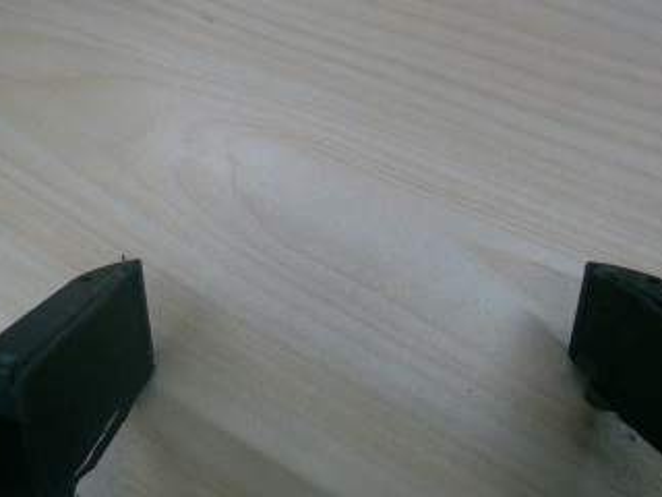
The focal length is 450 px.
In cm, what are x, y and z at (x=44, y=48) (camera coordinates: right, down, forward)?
(-9.1, -6.4, 14.0)

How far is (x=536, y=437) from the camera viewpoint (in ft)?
0.30

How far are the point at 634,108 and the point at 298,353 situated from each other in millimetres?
120

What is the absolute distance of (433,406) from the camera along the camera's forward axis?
93mm

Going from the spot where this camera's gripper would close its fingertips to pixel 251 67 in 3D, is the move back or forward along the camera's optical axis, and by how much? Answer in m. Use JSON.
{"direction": "forward", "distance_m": 0.025}

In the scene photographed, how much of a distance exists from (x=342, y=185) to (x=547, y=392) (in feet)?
0.22

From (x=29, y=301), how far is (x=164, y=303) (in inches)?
1.23

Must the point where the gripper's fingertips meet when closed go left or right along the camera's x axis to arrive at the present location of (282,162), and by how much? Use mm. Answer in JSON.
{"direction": "left", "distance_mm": 19}

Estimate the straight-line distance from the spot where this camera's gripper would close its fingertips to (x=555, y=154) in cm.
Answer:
6.6

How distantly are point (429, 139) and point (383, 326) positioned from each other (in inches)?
2.20

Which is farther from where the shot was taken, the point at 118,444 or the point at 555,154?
the point at 555,154

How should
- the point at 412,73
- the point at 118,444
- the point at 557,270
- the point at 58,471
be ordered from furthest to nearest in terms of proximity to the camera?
the point at 412,73 > the point at 557,270 > the point at 118,444 > the point at 58,471

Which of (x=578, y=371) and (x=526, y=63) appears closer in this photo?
(x=578, y=371)

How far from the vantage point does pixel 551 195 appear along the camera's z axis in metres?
0.12

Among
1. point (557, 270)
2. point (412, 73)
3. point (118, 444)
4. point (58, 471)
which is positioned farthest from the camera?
point (412, 73)

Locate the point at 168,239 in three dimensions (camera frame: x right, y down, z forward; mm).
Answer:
(-40, -2, 109)

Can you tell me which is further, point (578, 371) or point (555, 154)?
point (555, 154)

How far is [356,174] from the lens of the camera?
0.12 m

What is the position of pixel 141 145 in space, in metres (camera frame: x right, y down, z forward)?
(-0.052, -0.028, 0.122)

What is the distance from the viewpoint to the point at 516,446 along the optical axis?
9.0 cm

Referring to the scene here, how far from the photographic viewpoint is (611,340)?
77mm

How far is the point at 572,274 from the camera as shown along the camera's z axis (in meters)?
0.11

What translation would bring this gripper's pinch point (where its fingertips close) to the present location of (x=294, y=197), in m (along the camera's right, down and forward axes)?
(-0.015, -0.022, 0.003)

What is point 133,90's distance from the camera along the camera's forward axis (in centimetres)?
13.2

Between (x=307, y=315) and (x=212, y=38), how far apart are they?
0.10 metres

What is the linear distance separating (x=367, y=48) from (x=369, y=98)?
0.070 feet

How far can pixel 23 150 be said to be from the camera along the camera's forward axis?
12.1cm
